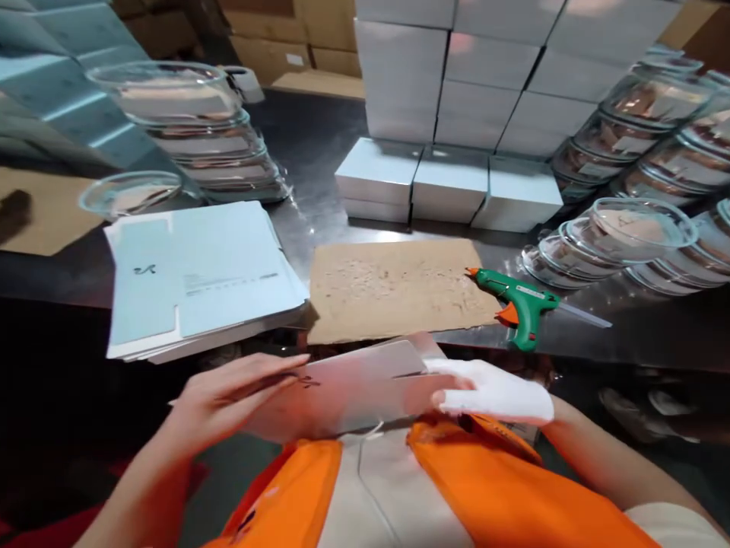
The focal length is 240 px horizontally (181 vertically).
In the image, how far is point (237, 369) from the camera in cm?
26.7

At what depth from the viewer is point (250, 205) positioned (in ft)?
1.66

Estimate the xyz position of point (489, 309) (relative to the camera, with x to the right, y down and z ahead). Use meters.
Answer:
(0.224, 0.084, 0.399)

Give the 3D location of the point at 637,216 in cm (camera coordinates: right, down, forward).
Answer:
(38.9, -11.1, 27.0)

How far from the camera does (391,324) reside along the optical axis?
0.41m

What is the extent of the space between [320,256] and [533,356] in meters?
0.51

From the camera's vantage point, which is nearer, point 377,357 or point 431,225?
point 377,357

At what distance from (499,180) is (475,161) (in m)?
0.08

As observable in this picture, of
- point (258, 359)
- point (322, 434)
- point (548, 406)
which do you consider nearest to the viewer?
point (548, 406)

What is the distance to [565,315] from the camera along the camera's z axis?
353mm

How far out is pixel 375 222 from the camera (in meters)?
0.56

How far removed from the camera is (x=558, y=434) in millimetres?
214

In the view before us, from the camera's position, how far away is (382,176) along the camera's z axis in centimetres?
44.4

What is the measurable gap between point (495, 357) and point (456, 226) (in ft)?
1.39

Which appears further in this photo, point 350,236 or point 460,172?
point 350,236

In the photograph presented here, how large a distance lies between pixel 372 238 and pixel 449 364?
0.36 metres

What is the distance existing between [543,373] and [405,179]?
58.4 cm

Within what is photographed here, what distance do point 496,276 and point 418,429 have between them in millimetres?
354

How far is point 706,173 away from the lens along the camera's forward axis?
0.27m

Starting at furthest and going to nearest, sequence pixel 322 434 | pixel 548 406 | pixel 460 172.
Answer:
pixel 460 172
pixel 322 434
pixel 548 406

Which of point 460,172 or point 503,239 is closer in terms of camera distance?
point 460,172

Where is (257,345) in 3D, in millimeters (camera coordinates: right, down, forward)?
(-442, 406, 1161)

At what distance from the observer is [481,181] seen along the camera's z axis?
0.42 m
